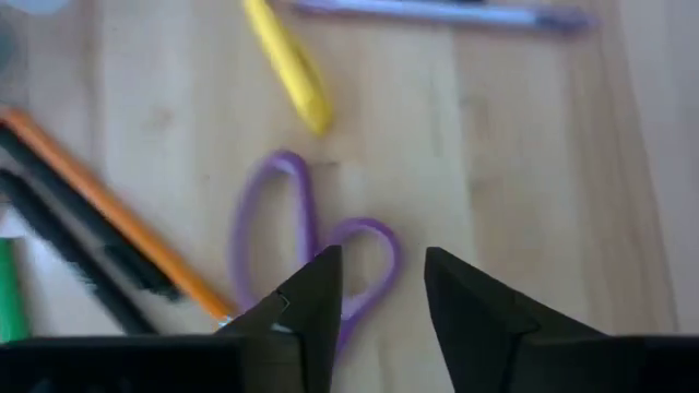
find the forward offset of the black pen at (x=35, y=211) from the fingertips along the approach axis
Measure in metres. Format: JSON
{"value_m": 0.065}
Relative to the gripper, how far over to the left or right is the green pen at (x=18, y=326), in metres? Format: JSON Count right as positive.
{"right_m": -0.178}
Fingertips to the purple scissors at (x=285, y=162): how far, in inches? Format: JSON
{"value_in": 3.1}
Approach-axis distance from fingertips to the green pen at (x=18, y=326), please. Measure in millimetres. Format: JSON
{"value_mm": 46}
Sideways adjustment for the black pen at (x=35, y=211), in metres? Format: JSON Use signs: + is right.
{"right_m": -0.168}
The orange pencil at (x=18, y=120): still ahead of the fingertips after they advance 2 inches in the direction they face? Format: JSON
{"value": true}
